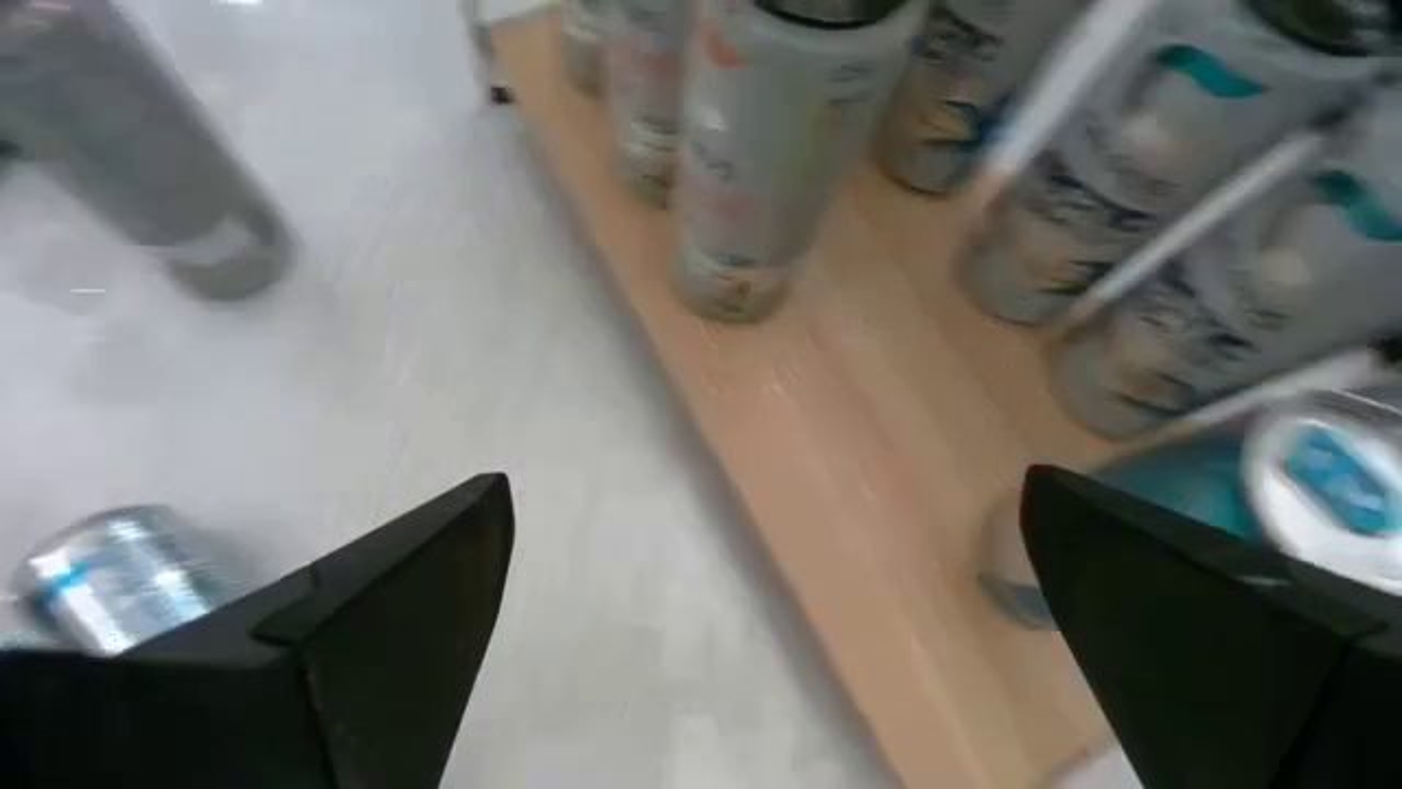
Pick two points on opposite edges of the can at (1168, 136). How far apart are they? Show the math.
True span ~ 4.7 cm
Endpoints: (1118, 67), (1207, 189)
Apparent span = sqrt((1207 - 1118)**2 + (189 - 67)**2) = 151 px
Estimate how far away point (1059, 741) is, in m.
0.257
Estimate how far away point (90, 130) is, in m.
0.233
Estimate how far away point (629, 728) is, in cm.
28.1
